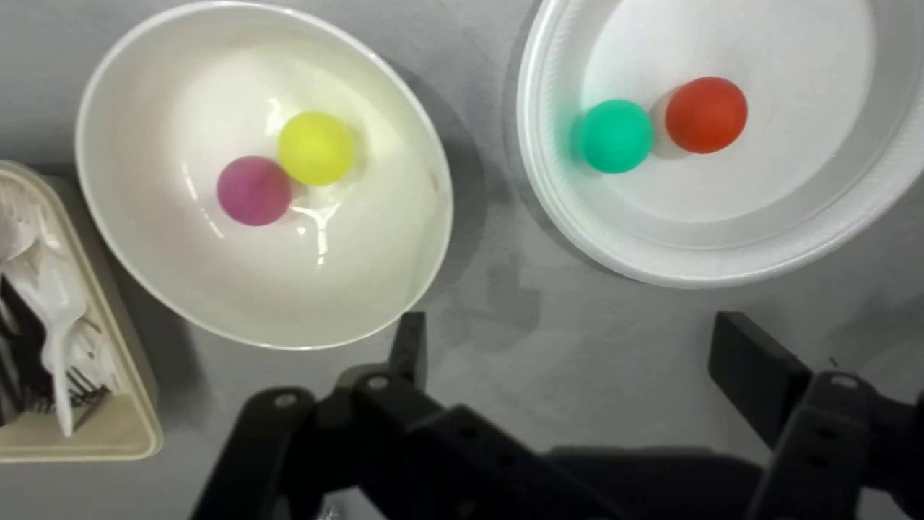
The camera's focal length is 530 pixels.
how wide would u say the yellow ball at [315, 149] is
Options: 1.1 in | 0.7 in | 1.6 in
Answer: 1.6 in
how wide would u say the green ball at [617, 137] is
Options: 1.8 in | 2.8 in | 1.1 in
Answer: 1.8 in
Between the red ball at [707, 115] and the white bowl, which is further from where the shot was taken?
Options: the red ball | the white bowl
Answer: the white bowl
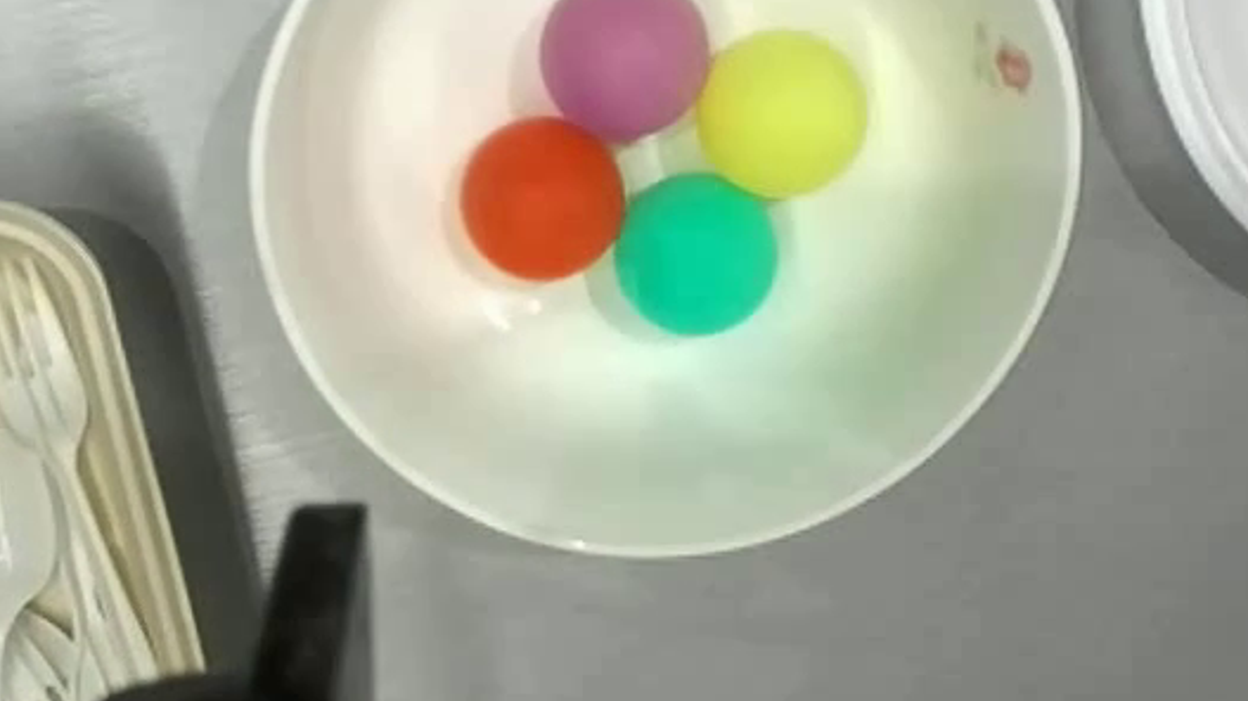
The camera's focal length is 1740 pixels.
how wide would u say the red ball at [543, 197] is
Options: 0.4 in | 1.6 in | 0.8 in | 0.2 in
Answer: 1.6 in
